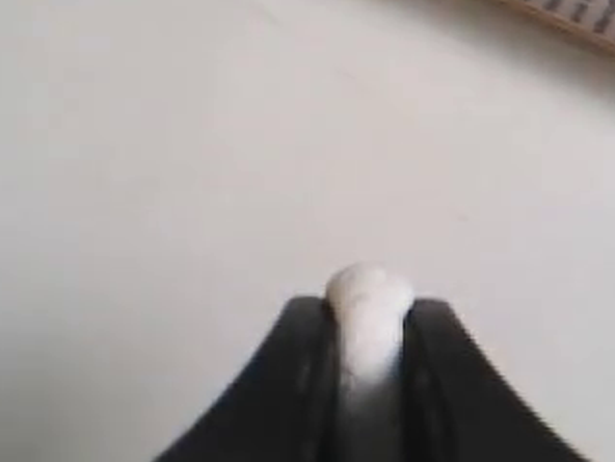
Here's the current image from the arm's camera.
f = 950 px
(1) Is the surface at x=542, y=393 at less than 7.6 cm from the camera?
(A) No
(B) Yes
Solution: A
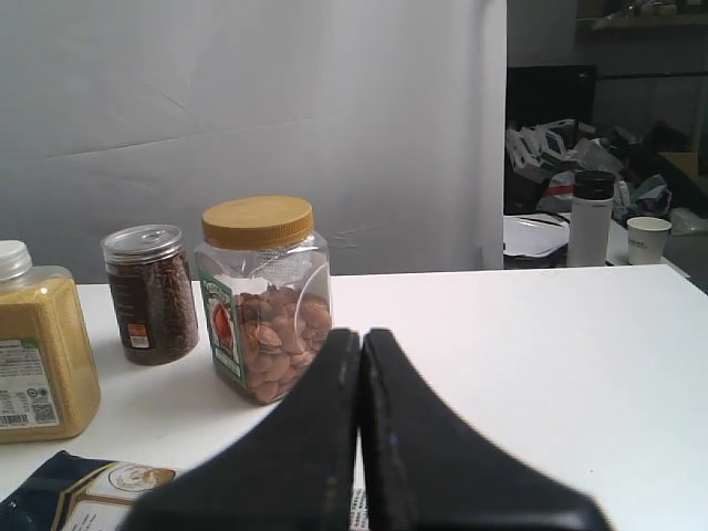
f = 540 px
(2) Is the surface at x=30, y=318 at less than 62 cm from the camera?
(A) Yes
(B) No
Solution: A
